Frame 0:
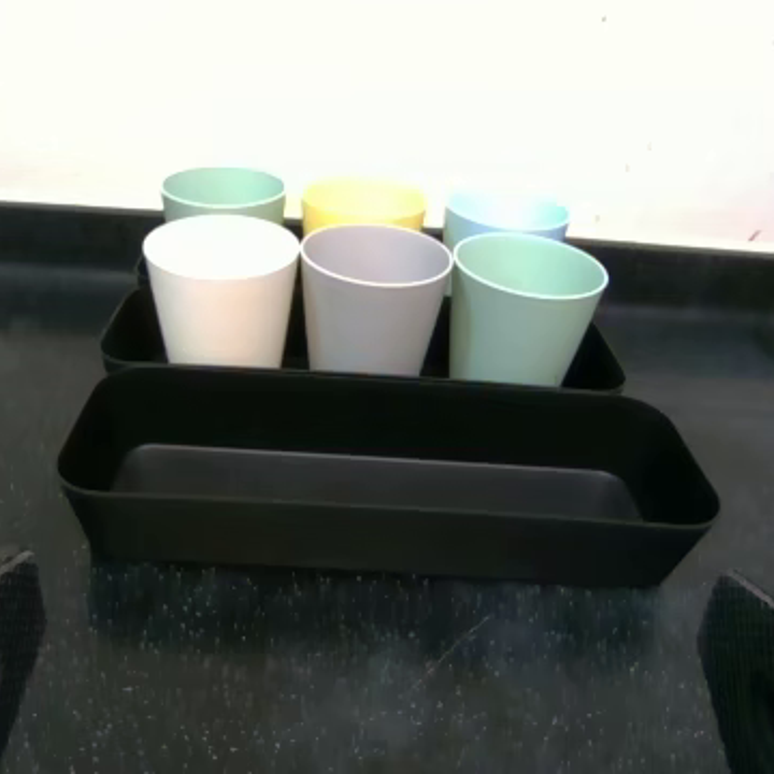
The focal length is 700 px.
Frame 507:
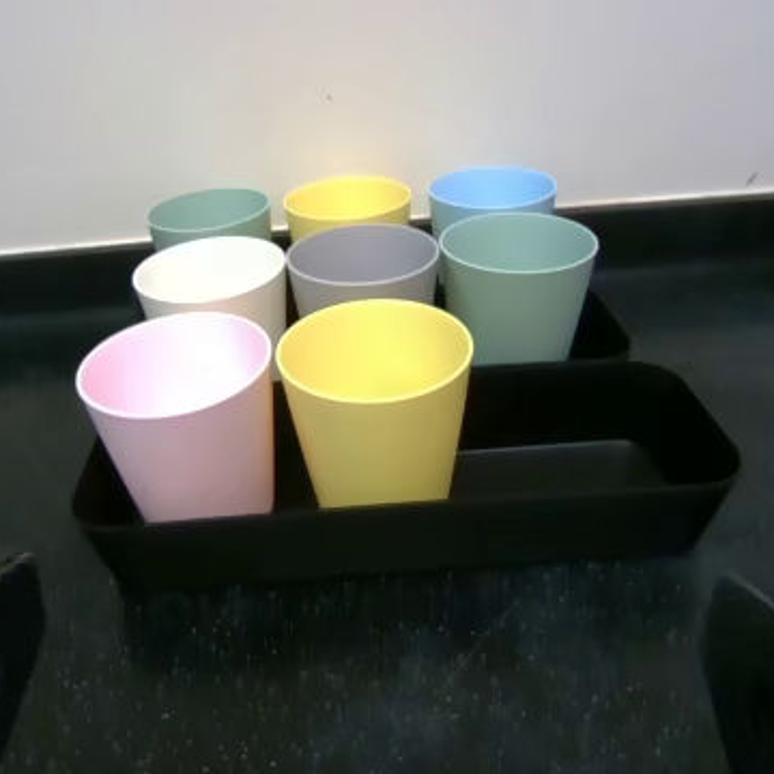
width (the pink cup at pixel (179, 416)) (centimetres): 6
